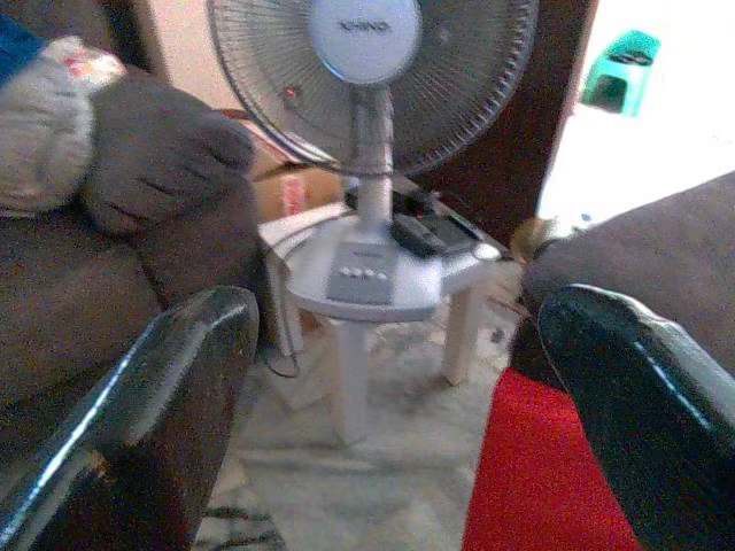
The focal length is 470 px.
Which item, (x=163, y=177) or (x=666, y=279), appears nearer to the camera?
(x=666, y=279)

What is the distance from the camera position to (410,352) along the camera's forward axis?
113.0 centimetres

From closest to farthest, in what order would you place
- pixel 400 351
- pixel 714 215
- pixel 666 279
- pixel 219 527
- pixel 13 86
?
1. pixel 666 279
2. pixel 714 215
3. pixel 13 86
4. pixel 219 527
5. pixel 400 351

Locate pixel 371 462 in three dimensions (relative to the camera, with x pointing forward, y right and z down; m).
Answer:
(0.905, 0.004, 0.369)

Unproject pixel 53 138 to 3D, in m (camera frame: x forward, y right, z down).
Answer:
(0.715, -0.490, -0.210)

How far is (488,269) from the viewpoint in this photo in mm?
881

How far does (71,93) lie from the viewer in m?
0.76

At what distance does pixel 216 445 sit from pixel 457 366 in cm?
97.8

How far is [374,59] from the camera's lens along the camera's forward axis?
471 millimetres

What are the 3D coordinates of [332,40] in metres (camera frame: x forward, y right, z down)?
(0.463, -0.037, -0.234)

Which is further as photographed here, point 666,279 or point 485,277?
point 485,277

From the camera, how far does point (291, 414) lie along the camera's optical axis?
986 millimetres

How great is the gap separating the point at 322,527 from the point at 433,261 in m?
0.51

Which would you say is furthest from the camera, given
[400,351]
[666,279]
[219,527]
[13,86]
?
[400,351]

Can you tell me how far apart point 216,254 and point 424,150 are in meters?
0.47

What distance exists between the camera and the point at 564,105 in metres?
1.16

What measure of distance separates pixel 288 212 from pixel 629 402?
0.98 meters

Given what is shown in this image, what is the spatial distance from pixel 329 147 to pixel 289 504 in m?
0.64

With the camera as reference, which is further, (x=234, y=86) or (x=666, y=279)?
(x=234, y=86)

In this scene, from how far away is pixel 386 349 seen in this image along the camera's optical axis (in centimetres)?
114.0

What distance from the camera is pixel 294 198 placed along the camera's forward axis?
100.5 centimetres

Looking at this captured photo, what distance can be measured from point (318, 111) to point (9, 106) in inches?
19.37

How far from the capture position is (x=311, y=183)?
1011 millimetres
